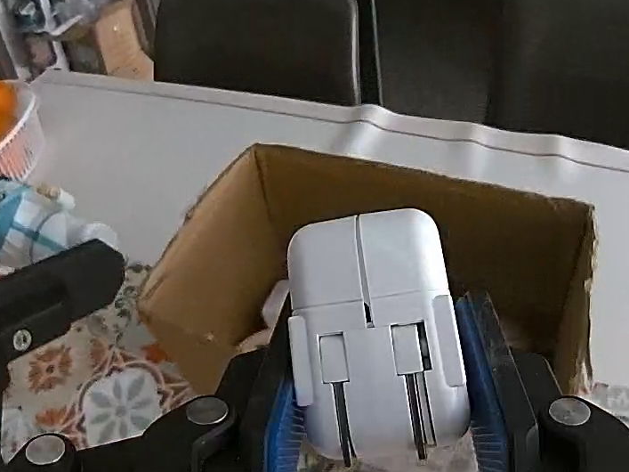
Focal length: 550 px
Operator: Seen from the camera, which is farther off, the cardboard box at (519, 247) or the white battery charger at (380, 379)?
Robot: cardboard box
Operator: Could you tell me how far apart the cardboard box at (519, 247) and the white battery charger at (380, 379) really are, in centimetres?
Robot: 27.5
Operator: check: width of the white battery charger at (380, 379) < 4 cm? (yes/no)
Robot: yes
